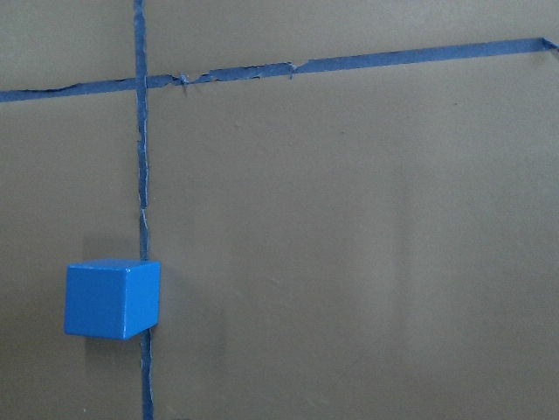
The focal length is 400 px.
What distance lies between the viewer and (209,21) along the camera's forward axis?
0.328 m

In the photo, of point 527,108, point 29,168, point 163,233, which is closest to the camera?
point 527,108

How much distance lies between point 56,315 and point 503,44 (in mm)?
414

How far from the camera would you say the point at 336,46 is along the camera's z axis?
31.0 cm

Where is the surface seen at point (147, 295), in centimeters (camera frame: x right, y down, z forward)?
(-10.2, 6.6, 31.0)

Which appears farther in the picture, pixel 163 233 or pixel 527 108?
pixel 163 233

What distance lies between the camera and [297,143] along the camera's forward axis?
1.029 ft

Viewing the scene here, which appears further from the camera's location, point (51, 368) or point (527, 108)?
point (51, 368)

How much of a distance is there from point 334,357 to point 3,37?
1.301 ft

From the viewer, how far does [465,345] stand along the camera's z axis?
291 mm

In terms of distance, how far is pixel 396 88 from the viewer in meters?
0.303

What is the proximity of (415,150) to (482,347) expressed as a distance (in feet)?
0.493

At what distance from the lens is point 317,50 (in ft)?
1.026

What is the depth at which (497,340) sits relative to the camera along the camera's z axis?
0.287 m

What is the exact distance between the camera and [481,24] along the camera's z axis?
0.963 feet

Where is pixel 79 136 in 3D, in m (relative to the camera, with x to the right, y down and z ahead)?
(-0.172, -0.061, 0.344)

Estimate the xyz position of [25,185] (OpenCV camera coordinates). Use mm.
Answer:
(-223, -21, 352)

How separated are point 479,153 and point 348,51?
4.84 inches

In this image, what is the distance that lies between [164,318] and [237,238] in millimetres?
89

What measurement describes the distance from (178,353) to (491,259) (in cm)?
24.9

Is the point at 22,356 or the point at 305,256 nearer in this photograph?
the point at 305,256

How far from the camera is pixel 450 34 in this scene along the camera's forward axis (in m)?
0.297

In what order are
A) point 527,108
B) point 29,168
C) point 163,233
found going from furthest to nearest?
point 29,168, point 163,233, point 527,108
